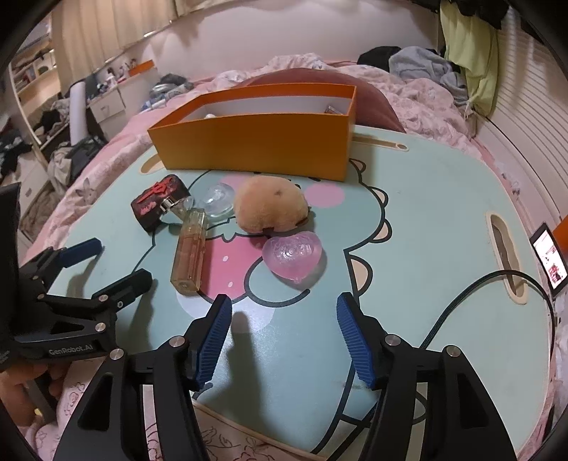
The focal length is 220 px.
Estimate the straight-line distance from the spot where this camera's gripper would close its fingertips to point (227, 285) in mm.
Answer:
41

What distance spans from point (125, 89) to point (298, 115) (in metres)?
1.50

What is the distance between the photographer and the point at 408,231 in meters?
0.15

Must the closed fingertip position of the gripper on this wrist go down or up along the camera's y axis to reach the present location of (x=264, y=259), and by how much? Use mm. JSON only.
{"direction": "up", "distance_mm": 24}

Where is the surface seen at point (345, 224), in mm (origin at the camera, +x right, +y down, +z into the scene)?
(48, -13, 164)

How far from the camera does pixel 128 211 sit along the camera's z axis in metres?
0.21

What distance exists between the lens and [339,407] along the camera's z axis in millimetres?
87

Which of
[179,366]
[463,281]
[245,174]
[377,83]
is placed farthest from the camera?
[377,83]

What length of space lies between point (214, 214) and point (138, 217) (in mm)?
75

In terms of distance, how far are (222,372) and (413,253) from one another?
0.15m

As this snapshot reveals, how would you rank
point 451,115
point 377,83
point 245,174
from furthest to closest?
point 377,83 → point 451,115 → point 245,174

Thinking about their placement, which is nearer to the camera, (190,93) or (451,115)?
(451,115)

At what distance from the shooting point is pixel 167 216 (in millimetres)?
175

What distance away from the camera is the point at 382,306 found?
4.75 inches

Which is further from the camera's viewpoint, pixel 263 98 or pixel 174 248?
pixel 263 98

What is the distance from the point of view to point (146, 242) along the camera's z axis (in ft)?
0.58

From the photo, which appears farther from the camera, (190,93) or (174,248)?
(190,93)

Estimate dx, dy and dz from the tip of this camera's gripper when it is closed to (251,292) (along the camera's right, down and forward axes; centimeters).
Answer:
(-2.2, -0.4, 0.8)

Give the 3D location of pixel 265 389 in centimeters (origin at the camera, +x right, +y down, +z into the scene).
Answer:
(-1.0, 8.0, 9.8)

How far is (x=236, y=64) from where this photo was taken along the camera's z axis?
1.02 meters

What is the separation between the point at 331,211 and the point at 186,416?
0.539 ft

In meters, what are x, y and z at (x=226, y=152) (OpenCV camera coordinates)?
(-0.058, -0.091, 0.206)

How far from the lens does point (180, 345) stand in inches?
2.77

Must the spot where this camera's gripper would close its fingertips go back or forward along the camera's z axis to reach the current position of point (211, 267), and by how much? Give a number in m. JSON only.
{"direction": "forward", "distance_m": 0.023}

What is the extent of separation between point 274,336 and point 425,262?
0.12m

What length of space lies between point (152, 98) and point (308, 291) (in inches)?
63.15

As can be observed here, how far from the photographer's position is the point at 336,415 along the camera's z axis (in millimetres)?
85
